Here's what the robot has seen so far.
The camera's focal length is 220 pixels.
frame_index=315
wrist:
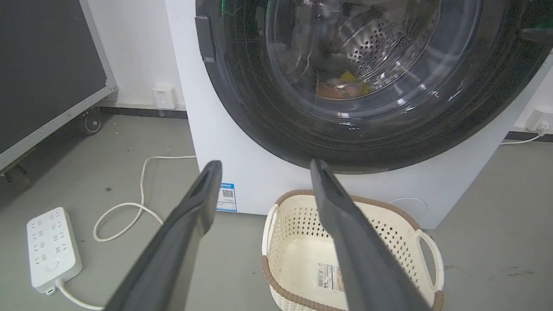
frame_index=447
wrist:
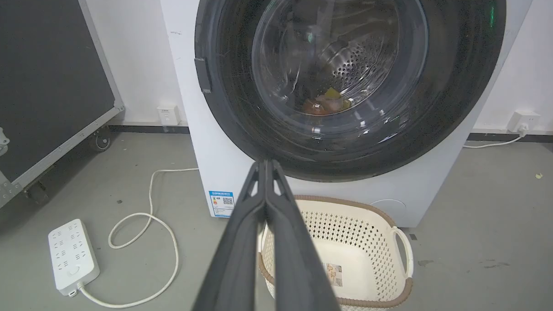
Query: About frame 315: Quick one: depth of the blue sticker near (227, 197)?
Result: 58.1 centimeters
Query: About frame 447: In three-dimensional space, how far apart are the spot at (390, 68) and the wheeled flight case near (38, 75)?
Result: 105.9 centimeters
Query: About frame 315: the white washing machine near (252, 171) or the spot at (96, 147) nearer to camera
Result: the white washing machine near (252, 171)
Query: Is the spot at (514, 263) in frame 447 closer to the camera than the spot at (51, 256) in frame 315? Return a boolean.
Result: false
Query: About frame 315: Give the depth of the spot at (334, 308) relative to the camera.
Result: 33.6 centimeters
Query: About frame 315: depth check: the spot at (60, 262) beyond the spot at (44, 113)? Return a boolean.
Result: false
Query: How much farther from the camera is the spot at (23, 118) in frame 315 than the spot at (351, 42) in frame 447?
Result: 21.1 centimeters
